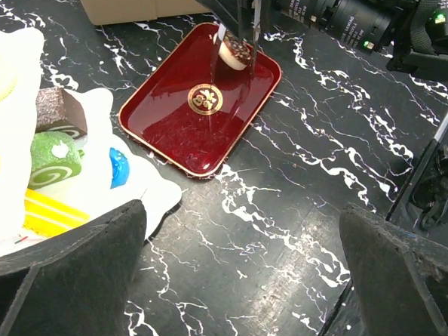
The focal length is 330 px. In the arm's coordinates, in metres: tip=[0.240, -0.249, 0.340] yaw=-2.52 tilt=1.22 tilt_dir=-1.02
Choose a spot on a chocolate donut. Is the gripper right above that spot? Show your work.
Chocolate donut: at (233, 50)
Spot straight below the gripper: (203, 255)
Error right in the picture ≈ 0.029 m
Error up in the picture ≈ 0.297 m
Picture right, in the arm's axes = (cos(yaw), sin(yaw)) = (cos(-2.52), sin(-2.52)) = (-0.813, -0.582)
Picture up, in the arm's axes = (-sin(yaw), cos(yaw)) = (0.582, -0.813)
Move = error right × picture right + error up × picture up = 0.029 × (-0.813, -0.582) + 0.297 × (0.582, -0.813) = (0.149, -0.258) m
New position = tip + move = (0.240, -0.249) + (0.149, -0.258) = (0.389, -0.507) m
Length of the move = √(0.149² + (-0.258)²) = 0.298 m
Lined up (within 0.02 m)? 0.298 ≥ 0.02, so no
